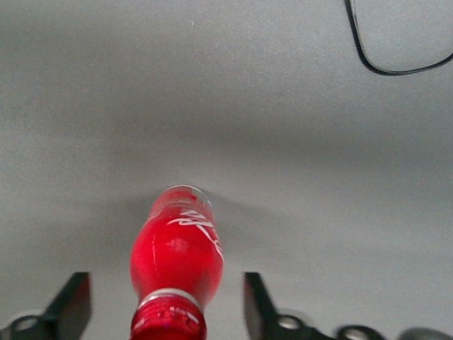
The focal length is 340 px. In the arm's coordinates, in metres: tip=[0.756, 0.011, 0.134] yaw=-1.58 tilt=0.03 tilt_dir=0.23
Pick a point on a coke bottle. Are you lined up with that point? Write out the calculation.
Coke bottle: pixel (173, 261)
Going straight down, the gripper lands at: (162, 285)
Error right in the image ≈ 0.006 m
Error up in the image ≈ 0.014 m
Image right, in the arm's axes = (cos(yaw), sin(yaw)) = (cos(-1.58), sin(-1.58)) = (-0.009, -1.000)
Image up, in the arm's axes = (-sin(yaw), cos(yaw)) = (1.000, -0.009)
Move = error right × image right + error up × image up = 0.006 × (-0.009, -1.000) + 0.014 × (1.000, -0.009) = (0.014, -0.006) m
New position = tip + move = (0.756, 0.011) + (0.014, -0.006) = (0.770, 0.005) m
Length of the move = √(0.014² + (-0.006)²) = 0.015 m
Lined up (within 0.02 m)? 0.015 < 0.02, so yes
